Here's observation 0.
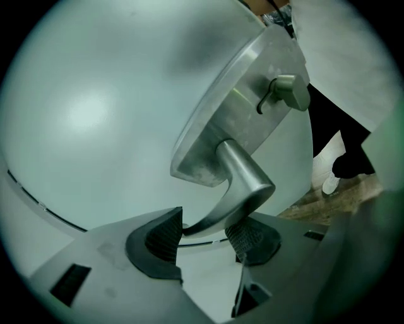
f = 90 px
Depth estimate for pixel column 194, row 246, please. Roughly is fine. 61cm.
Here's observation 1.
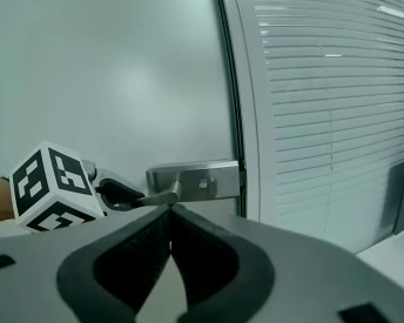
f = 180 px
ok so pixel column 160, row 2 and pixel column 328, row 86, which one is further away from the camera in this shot Pixel column 328, row 86.
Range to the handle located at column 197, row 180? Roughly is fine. 34cm.
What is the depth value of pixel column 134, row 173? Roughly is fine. 34cm.
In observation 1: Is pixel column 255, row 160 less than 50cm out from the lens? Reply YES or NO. YES.
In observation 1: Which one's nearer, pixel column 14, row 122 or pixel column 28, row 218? Pixel column 28, row 218.
